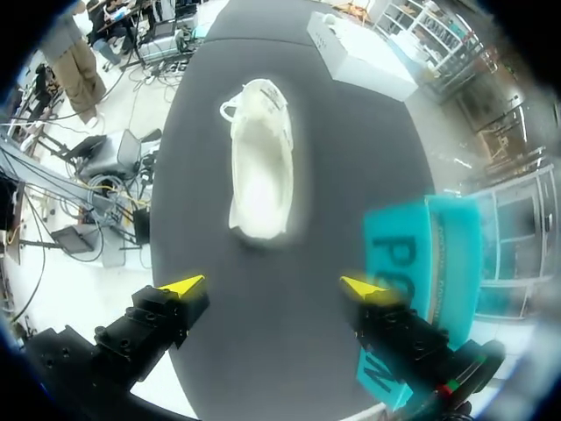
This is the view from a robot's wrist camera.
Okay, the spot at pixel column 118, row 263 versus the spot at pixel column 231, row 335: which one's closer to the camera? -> The spot at pixel column 231, row 335.
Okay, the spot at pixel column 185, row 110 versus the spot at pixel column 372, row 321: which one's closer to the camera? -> The spot at pixel column 372, row 321.
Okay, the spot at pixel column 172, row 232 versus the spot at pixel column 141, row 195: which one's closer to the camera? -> The spot at pixel column 172, row 232.
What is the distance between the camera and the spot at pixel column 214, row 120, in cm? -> 32.1 cm.
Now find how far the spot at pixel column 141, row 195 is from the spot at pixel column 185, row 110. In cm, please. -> 79.7 cm.
